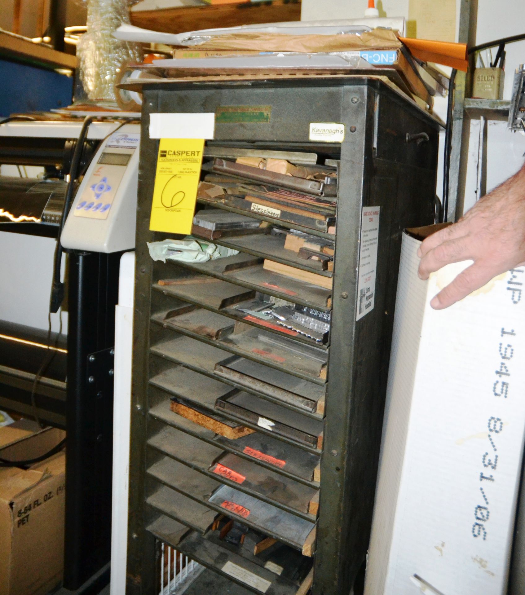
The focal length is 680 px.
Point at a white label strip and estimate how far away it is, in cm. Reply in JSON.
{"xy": [367, 261], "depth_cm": 134.0}
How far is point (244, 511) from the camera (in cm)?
148.1
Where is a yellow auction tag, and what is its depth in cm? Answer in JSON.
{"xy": [175, 185], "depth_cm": 143.2}
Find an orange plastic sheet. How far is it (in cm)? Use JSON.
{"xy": [438, 52], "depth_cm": 134.4}
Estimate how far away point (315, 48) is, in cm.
130.0
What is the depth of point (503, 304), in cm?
121.5
